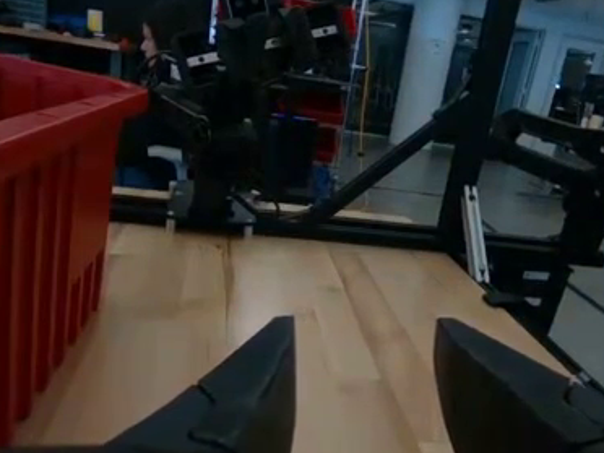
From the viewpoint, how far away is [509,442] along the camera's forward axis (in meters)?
0.072

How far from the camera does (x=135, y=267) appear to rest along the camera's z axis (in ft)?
1.957

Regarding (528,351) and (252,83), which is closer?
(528,351)

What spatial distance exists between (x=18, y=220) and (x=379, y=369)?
31.6 centimetres

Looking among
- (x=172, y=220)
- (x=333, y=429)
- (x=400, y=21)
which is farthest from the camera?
(x=400, y=21)

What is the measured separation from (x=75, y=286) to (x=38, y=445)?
11.9cm

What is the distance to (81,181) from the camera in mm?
366

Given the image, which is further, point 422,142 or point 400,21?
point 400,21

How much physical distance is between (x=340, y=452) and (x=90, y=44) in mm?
4876

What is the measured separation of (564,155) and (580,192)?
6.8cm

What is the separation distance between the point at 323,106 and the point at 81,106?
4272mm

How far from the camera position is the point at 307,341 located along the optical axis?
492 mm

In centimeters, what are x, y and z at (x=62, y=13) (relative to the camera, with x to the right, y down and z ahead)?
(-212.1, -188.2, 482.3)

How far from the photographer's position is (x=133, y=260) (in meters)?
0.616

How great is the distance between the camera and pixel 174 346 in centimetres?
45.0

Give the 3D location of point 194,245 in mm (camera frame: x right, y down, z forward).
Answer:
(-139, 26, 684)

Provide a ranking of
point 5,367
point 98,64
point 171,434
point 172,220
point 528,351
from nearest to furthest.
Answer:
point 171,434 → point 5,367 → point 528,351 → point 172,220 → point 98,64

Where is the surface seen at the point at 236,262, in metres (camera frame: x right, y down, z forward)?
(-0.081, 0.045, 0.655)

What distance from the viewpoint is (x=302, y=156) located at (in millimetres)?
4372

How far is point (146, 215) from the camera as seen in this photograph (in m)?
0.748

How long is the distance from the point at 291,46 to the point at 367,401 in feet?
1.238

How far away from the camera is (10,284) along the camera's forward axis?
265mm
